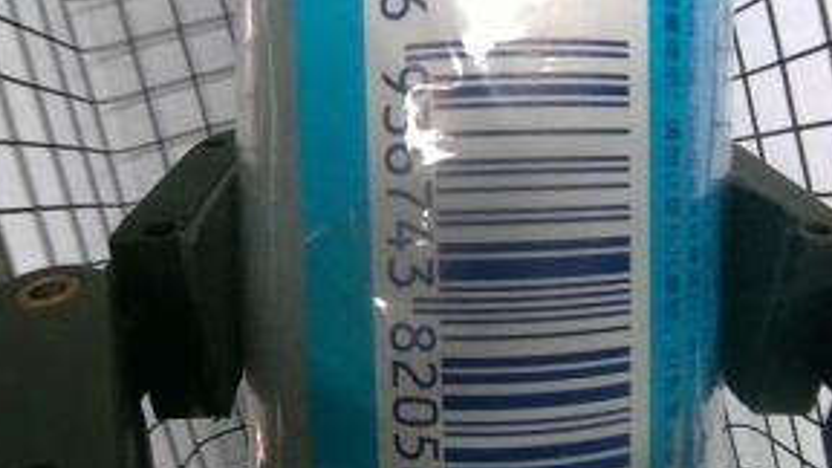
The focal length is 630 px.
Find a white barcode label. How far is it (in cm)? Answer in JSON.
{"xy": [507, 18], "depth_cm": 6.5}
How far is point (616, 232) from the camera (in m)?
0.069
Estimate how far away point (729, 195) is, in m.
0.087
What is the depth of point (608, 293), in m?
0.070
